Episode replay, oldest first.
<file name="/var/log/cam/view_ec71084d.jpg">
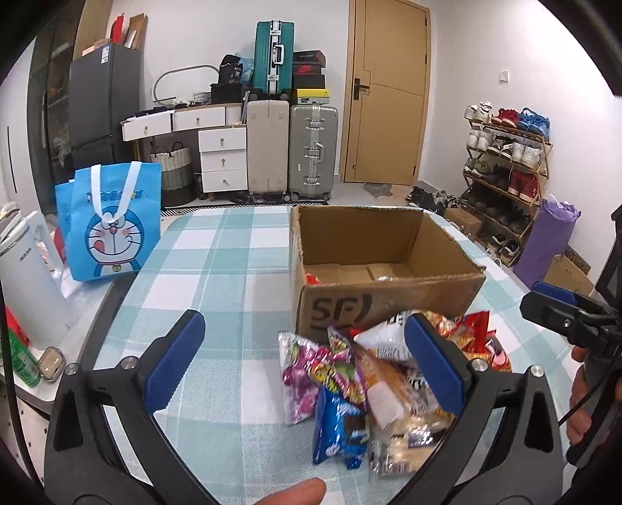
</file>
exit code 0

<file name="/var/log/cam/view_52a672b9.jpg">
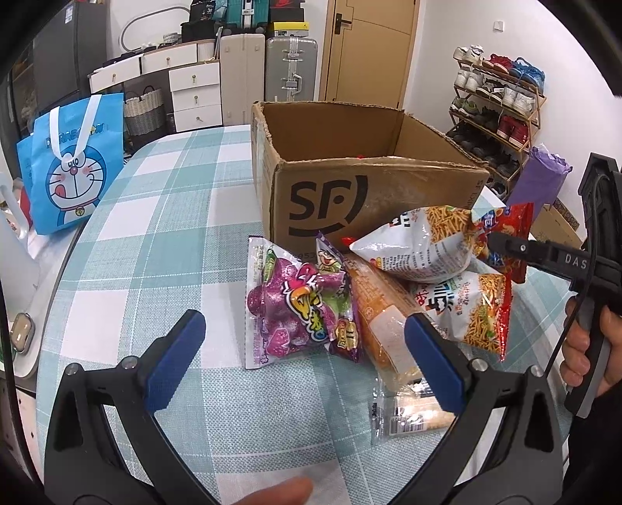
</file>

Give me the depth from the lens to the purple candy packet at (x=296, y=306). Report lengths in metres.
About 0.128 metres.
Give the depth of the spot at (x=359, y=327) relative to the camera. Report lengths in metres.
About 0.138 metres.
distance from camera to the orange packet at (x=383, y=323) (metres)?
About 0.123 metres.
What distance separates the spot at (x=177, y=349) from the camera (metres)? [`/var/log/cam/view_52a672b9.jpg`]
About 0.078 metres.
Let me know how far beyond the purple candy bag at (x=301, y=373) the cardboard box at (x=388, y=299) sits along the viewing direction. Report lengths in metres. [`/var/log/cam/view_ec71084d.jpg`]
About 0.028 metres.
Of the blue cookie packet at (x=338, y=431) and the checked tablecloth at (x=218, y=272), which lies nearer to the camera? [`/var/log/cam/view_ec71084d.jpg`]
The blue cookie packet.
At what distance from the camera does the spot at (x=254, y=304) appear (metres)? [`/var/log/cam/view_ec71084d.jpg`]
About 0.301 metres.
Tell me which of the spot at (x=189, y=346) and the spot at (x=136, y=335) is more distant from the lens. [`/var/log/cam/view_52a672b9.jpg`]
The spot at (x=136, y=335).
